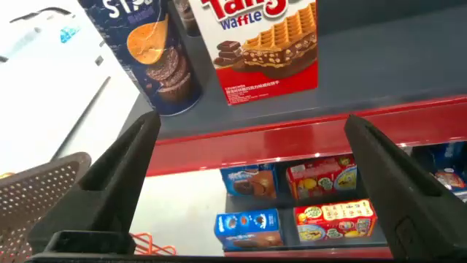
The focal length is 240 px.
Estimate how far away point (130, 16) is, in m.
0.21
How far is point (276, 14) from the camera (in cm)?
19.5
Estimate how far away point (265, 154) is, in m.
0.24
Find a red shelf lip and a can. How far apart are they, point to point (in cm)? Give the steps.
Red shelf lip: at (422, 123), depth: about 20.4 cm
Can: at (136, 28), depth: about 21.7 cm
Gap across the image: about 26.5 cm
Depth gap = 21.7 - 20.4 = 1.3 cm
Straight-line distance = sqrt(gap across the image^2 + depth gap^2) = sqrt(26.5^2 + 1.3^2) = 26.5 cm
